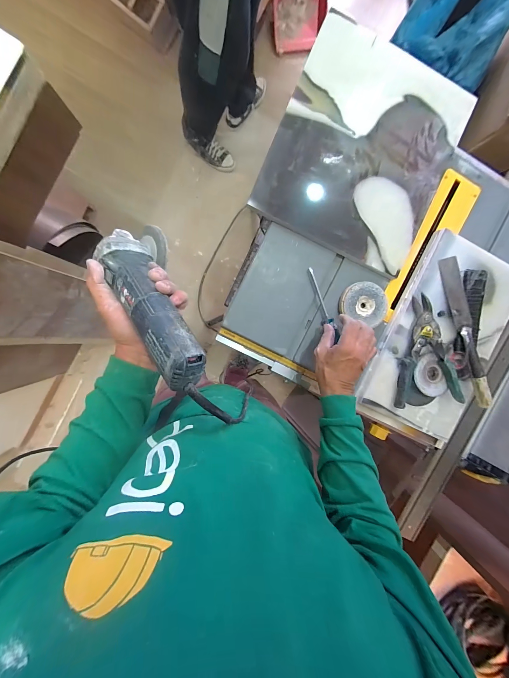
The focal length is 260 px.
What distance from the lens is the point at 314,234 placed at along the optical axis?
0.55m

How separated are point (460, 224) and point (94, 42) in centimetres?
182.0

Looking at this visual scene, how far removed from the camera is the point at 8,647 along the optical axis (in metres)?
0.14

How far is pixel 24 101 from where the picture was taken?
0.59 m

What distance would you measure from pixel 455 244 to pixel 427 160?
18.9 cm

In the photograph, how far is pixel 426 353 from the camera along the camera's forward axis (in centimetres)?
53.5

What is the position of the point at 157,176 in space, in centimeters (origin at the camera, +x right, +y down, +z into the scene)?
(-51.4, -86.2, 136.8)

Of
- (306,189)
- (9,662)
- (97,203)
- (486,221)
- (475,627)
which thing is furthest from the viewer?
(97,203)

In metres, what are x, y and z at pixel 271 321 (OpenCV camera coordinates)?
(0.037, -0.039, 0.564)

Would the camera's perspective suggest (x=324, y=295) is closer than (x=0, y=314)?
Yes

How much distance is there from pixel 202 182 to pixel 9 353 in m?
1.14

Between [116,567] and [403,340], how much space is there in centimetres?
56.9

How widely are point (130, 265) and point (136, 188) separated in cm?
127.7

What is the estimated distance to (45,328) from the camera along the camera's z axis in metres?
0.87

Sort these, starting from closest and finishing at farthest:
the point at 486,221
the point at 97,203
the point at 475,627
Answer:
the point at 486,221 < the point at 475,627 < the point at 97,203

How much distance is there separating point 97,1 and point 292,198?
5.384ft

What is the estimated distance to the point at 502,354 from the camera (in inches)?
24.15

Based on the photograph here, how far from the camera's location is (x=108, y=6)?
118.8 cm

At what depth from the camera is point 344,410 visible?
443 mm

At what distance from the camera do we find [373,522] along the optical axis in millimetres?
360

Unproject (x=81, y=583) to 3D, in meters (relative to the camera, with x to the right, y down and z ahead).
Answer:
(-0.110, 0.156, 0.164)

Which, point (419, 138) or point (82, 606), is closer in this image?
point (82, 606)

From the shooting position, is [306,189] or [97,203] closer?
[306,189]
